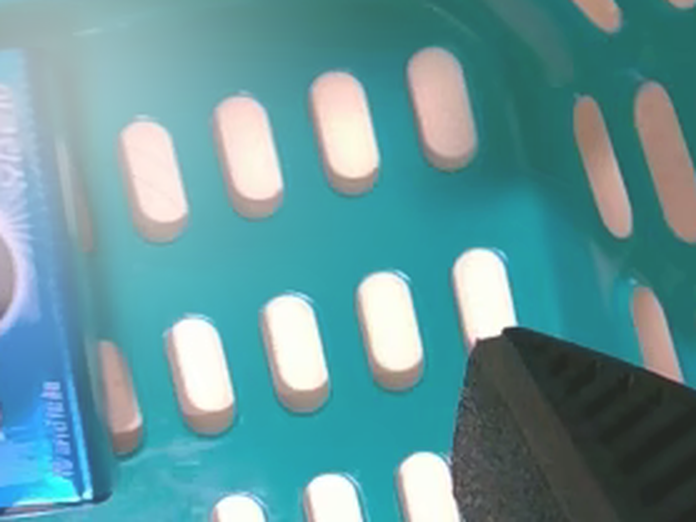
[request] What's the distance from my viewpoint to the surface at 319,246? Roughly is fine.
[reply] 0.18 m.
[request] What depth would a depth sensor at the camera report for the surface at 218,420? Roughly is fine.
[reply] 0.18 m.
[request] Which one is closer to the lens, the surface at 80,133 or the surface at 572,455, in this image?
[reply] The surface at 572,455.
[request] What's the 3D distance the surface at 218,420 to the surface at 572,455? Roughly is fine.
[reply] 0.10 m.
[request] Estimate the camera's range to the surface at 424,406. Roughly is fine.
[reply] 0.19 m.
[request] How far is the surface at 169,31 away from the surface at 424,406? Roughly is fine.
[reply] 0.08 m.
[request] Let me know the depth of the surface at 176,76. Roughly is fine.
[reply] 0.18 m.
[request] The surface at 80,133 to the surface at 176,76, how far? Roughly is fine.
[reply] 0.02 m.
